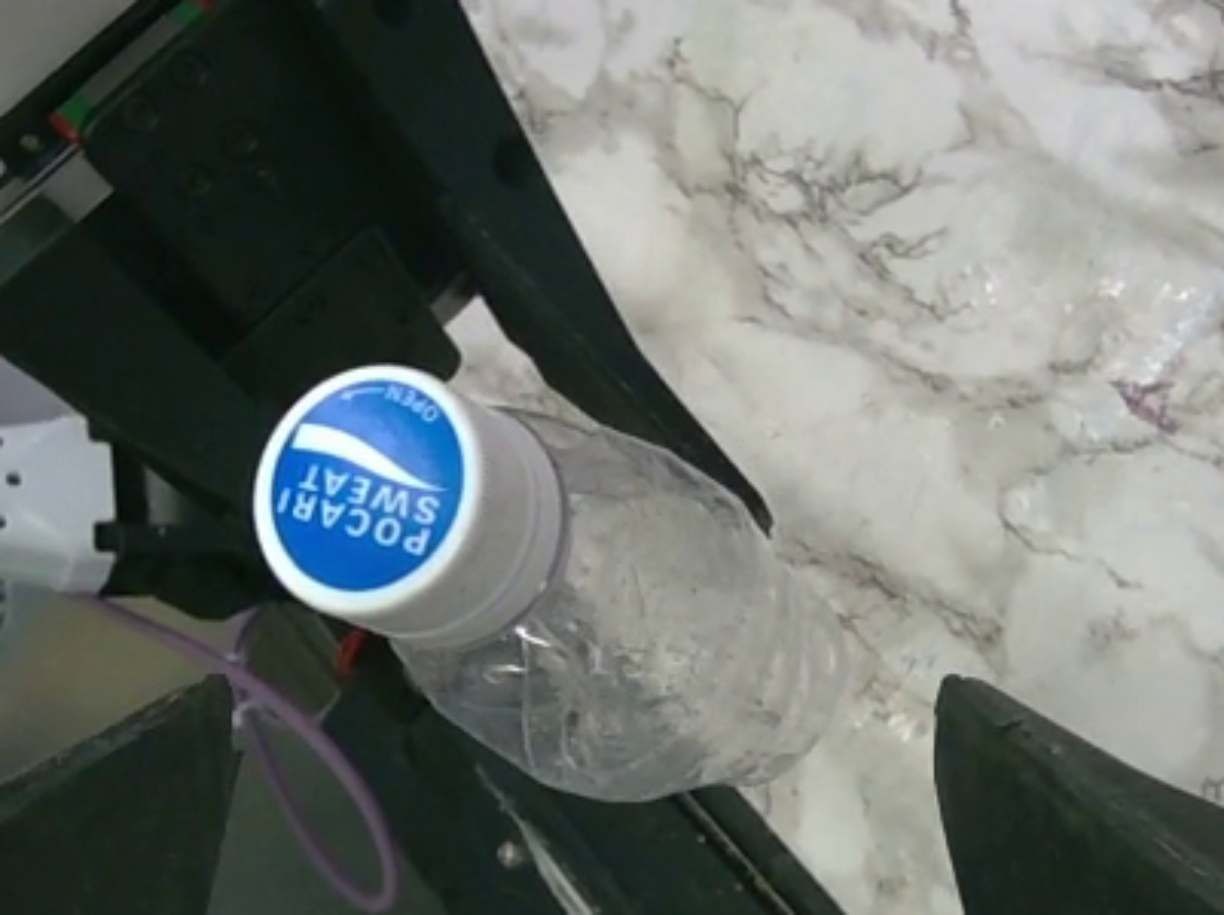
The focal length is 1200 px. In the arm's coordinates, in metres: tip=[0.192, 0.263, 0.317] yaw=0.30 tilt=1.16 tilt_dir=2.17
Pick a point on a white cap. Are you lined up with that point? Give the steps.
White cap: pixel (404, 501)
Spot straight below the gripper: (1140, 749)
Gap right in the picture ≈ 0.000 m
Gap up in the picture ≈ 0.020 m
Picture right, in the arm's axes = (cos(yaw), sin(yaw)) = (cos(0.30), sin(0.30)) = (0.955, 0.296)
Picture up, in the arm's axes = (-sin(yaw), cos(yaw)) = (-0.296, 0.955)
Move = gap right · picture right + gap up · picture up = 0.000 · (0.955, 0.296) + 0.020 · (-0.296, 0.955) = (-0.006, 0.019) m
Target = tip + move = (0.192, 0.263) + (-0.006, 0.019) = (0.186, 0.282) m
Distance to move = √((-0.006)² + 0.019²) = 0.01992 m
Lined up (within 0.02 m)? 0.01992 < 0.02, so yes
